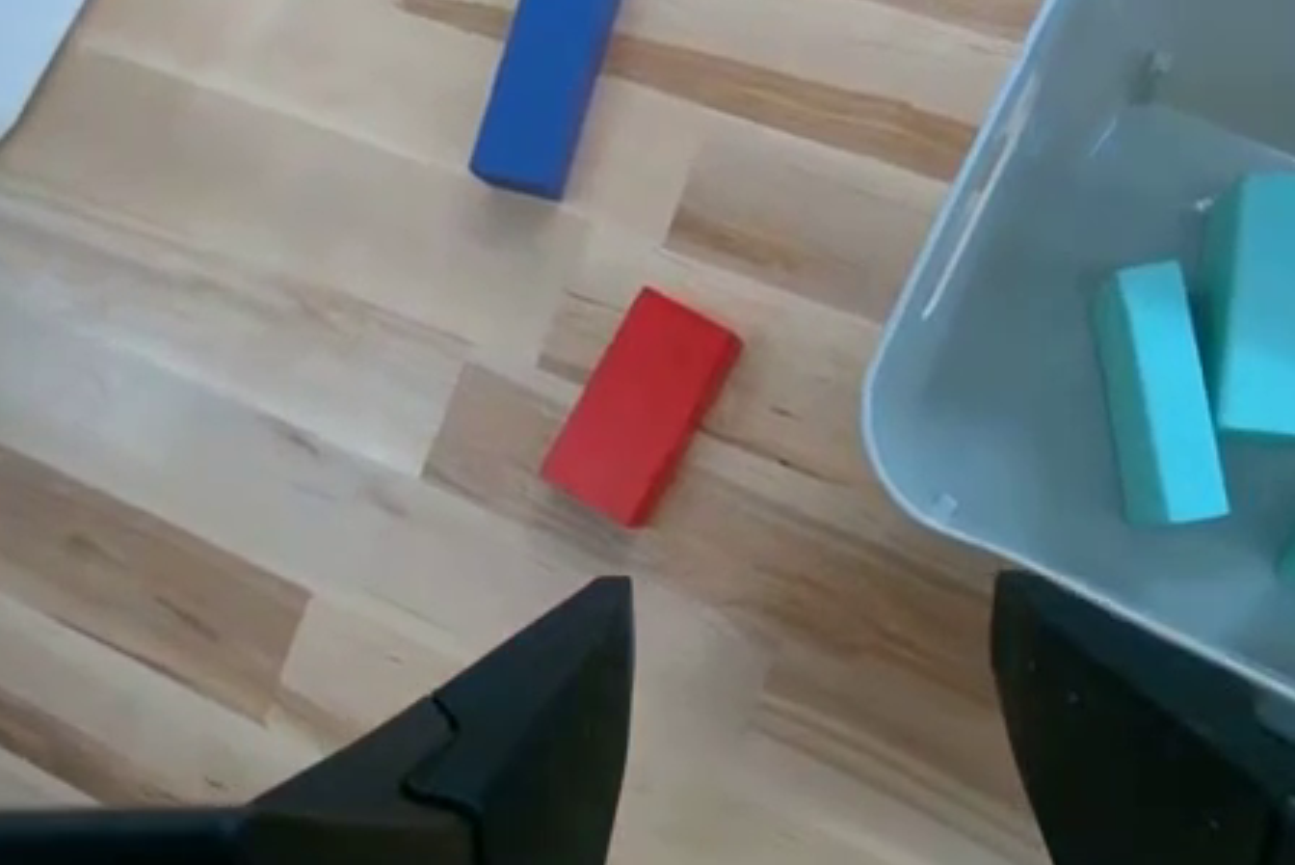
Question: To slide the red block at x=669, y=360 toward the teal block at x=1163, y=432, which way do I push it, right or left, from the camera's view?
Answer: right

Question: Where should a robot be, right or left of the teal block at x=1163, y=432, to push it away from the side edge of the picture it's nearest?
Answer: right

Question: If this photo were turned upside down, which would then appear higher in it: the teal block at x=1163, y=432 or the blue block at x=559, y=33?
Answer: the teal block

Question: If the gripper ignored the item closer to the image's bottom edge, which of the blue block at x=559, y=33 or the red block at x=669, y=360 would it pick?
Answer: the blue block

